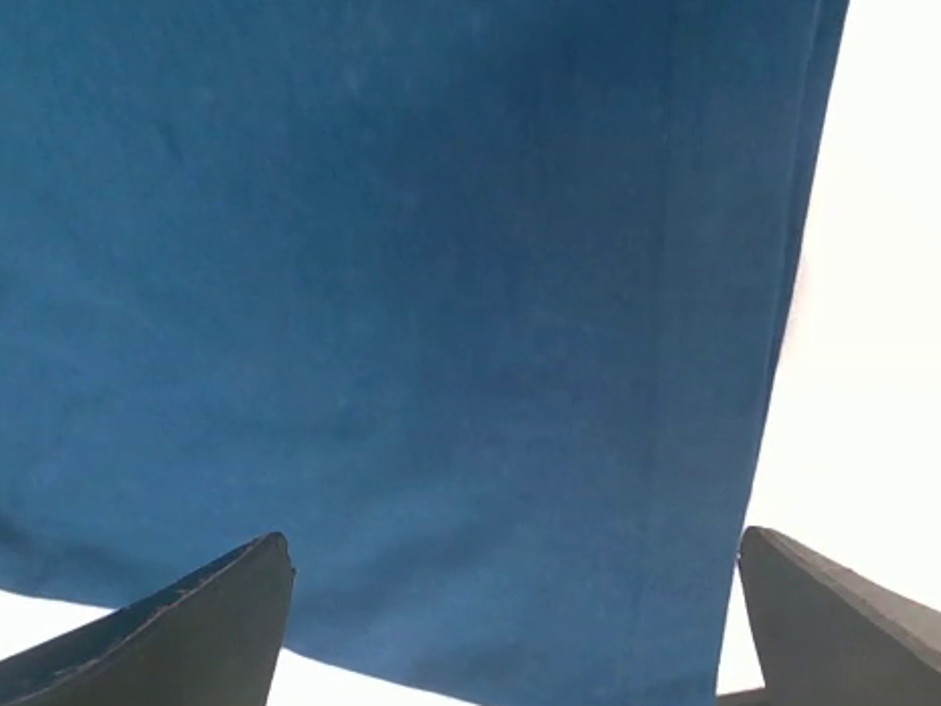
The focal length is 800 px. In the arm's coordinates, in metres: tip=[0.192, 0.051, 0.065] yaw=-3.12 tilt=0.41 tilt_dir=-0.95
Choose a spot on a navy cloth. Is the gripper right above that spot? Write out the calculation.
Navy cloth: at (393, 261)
Going straight down, the gripper lands at: (573, 402)
Gap right in the picture ≈ -0.044 m
Gap up in the picture ≈ 0.032 m
Picture right, in the arm's axes = (cos(yaw), sin(yaw)) = (cos(-3.12), sin(-3.12)) = (-1.000, -0.022)
Picture up, in the arm's axes = (-sin(yaw), cos(yaw)) = (0.022, -1.000)
Move = gap right * picture right + gap up * picture up = -0.044 * (-1.000, -0.022) + 0.032 * (0.022, -1.000) = (0.045, -0.031) m
Target = tip + move = (0.192, 0.051) + (0.045, -0.031) = (0.237, 0.020) m
Length of the move = sqrt(0.045^2 + (-0.031)^2) = 0.055 m
Lined up (within 0.02 m)? 0.055 >= 0.02, so no
